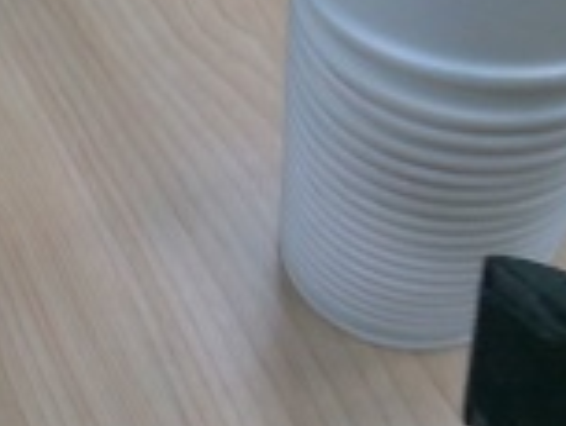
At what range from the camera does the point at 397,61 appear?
14.0 centimetres

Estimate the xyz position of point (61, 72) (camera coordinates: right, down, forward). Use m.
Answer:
(-0.078, -0.050, 0.278)

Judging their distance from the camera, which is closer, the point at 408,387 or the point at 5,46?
the point at 408,387

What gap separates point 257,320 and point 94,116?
93mm

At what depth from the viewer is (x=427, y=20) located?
5.28 inches

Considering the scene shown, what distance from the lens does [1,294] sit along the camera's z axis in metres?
0.229

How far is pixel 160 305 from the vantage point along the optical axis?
228mm

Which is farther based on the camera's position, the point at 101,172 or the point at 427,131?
the point at 101,172

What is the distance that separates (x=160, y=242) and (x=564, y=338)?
0.168m

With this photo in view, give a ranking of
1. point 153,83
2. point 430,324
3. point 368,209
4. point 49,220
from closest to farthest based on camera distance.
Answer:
point 368,209, point 430,324, point 49,220, point 153,83

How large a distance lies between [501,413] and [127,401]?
0.447ft

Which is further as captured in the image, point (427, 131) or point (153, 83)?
point (153, 83)

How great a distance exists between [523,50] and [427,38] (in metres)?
0.015

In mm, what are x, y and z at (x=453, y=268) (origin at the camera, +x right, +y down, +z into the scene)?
(37, 13, 188)

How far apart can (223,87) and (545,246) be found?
123 millimetres

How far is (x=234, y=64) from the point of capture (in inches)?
11.04

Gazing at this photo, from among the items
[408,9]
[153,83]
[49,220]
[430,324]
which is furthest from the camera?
[153,83]

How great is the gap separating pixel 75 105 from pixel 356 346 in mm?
125

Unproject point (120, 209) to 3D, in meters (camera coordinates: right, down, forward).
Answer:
(-0.051, -0.001, 0.246)

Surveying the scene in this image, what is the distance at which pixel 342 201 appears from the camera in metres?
0.181

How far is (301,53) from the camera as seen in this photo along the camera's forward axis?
16.5cm

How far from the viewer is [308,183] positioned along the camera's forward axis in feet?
0.621

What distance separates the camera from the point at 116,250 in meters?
0.238
